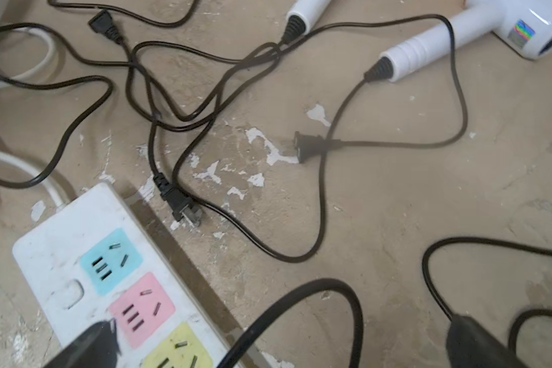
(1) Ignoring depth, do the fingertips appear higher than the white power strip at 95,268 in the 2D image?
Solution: No.
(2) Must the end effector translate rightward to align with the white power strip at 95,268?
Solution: no
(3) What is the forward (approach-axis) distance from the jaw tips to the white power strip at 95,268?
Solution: To be level with the white power strip at 95,268, the gripper must still advance 0.119 metres.
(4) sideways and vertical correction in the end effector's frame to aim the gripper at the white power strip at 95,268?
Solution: The alignment correction needed for the white power strip at 95,268 in the gripper's frame is 0.135 metres left and 0.095 metres down.
